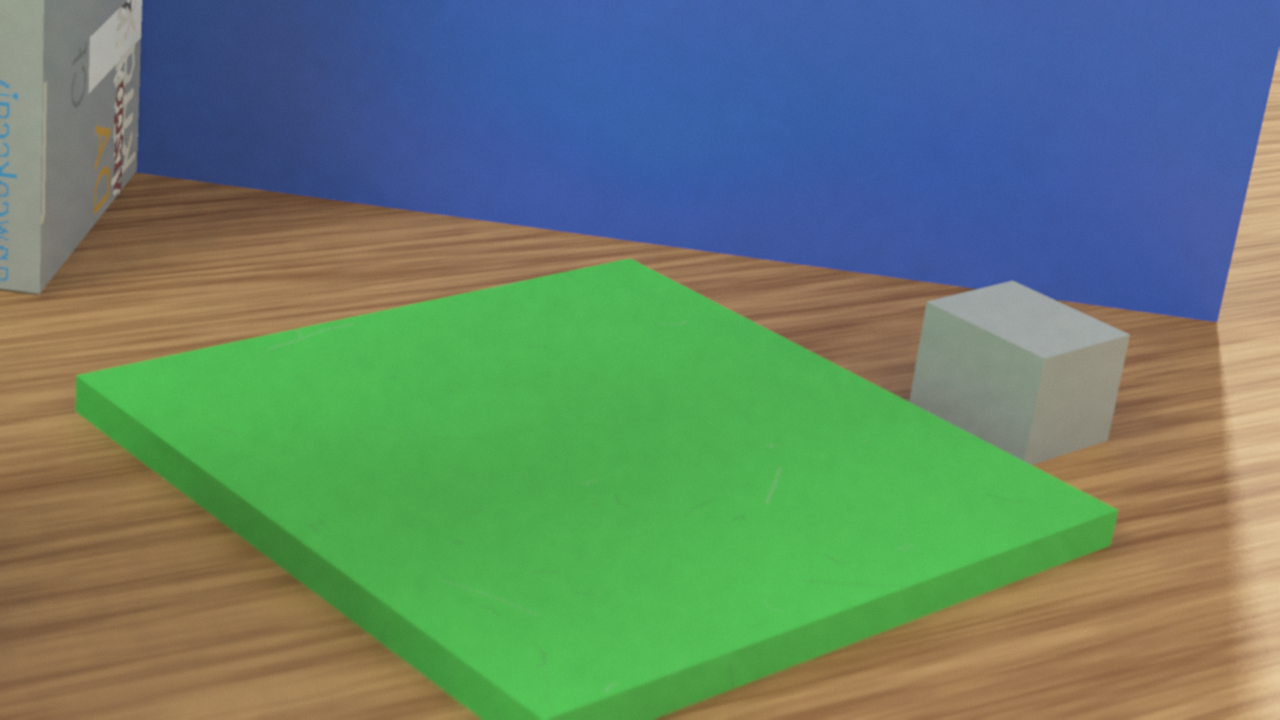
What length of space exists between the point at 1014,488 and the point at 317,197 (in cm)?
15.2

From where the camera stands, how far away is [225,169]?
0.429 metres

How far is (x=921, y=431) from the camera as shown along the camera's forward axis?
35.2cm

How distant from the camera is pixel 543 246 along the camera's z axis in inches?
16.54

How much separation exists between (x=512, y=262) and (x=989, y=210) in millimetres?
84

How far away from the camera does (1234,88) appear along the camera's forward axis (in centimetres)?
40.6

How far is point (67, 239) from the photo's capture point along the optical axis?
38.7cm

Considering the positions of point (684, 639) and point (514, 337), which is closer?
point (684, 639)

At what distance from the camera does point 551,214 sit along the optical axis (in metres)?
0.426

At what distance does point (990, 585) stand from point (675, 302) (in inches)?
3.49

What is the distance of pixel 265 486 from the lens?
0.312 m

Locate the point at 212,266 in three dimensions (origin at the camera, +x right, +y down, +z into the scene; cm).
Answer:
(-7.1, -1.5, 39.4)

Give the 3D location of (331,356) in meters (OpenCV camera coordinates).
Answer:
(-0.046, -0.001, 0.352)

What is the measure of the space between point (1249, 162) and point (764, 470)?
12.7cm

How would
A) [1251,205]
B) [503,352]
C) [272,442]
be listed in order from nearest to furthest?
1. [272,442]
2. [503,352]
3. [1251,205]

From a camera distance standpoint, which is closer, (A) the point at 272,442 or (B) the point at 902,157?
(A) the point at 272,442

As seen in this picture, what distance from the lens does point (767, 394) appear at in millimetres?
358

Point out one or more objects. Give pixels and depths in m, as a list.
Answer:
- block [1019,370]: 0.355 m
